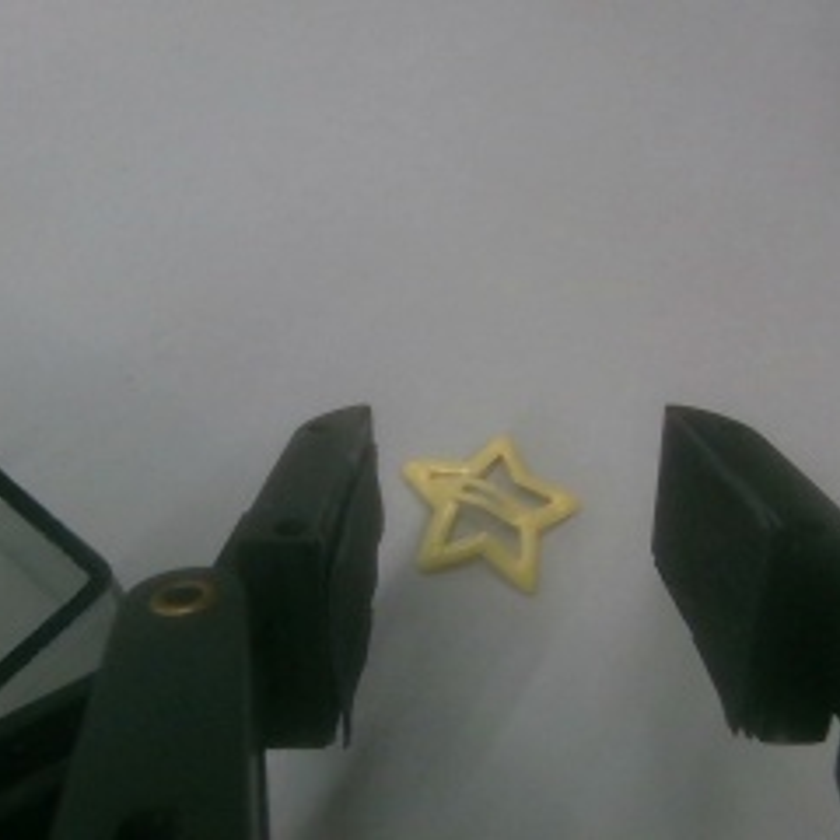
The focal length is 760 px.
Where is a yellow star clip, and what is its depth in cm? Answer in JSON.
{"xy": [491, 509], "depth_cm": 13.6}
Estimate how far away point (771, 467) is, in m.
0.081
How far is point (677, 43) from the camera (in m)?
0.240
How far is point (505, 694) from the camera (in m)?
0.118
